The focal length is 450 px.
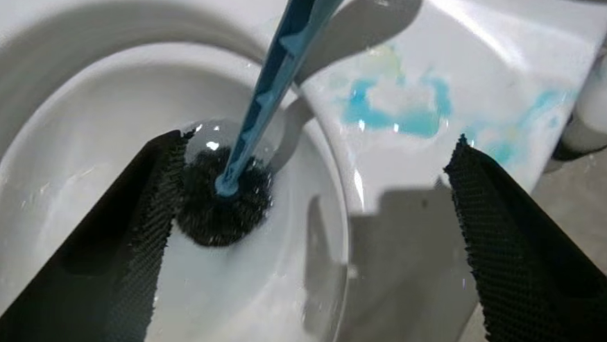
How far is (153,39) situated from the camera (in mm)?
303

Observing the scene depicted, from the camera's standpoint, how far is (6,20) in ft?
0.851

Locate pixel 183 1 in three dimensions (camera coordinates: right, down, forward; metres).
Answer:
(-0.068, -0.096, 0.248)

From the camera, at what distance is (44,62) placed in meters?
0.291

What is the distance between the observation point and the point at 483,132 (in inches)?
8.63

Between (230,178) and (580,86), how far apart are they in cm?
23.4

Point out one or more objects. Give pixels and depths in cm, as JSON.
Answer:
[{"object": "cleaner", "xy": [606, 104], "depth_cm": 38.3}, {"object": "shaft", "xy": [281, 62], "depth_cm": 21.8}]

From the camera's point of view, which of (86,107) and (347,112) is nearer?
(347,112)

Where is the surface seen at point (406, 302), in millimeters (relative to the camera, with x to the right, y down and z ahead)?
(50, 64, 218)

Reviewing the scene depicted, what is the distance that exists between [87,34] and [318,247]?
0.215 meters

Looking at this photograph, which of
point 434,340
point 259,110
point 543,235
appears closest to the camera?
point 543,235

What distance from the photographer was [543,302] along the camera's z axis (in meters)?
0.082

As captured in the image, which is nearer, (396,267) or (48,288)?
(48,288)

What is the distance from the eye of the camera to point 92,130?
354mm

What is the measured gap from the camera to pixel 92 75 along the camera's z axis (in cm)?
32.2

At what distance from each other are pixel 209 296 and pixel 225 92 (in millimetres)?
183

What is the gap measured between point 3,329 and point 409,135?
0.191 meters

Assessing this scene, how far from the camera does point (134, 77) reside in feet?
1.096
